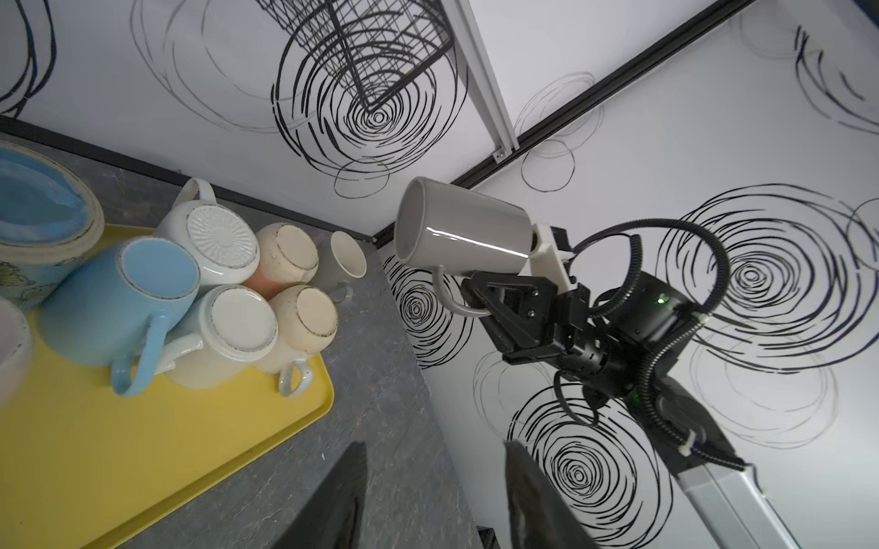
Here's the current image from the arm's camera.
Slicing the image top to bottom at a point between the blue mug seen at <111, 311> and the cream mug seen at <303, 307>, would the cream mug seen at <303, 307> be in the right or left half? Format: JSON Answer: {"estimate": "right"}
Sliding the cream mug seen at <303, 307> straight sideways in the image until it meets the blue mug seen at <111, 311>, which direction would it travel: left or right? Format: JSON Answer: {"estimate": "left"}
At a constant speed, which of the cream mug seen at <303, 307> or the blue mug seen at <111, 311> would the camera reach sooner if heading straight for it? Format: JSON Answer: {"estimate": "the blue mug"}
